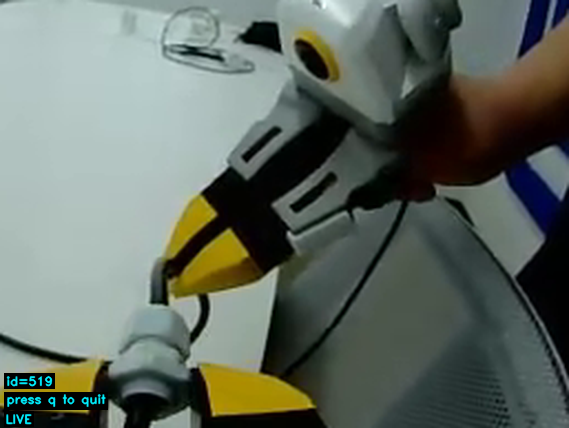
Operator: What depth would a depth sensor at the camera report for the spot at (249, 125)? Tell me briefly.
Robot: I'd say 34.3 in.
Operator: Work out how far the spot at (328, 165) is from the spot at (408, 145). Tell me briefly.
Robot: Around 1.7 in, point to point.
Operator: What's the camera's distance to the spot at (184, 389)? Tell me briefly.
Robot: Its depth is about 4.4 in.
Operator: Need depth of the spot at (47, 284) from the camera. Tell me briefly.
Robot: 14.8 in.
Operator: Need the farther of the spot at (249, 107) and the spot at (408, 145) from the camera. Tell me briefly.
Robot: That's the spot at (249, 107).
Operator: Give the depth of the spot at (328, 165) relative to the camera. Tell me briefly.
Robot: Approximately 9.4 in.
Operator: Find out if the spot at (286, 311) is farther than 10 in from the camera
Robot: yes
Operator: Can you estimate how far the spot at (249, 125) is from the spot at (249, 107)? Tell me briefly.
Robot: Looks like 4.4 in.
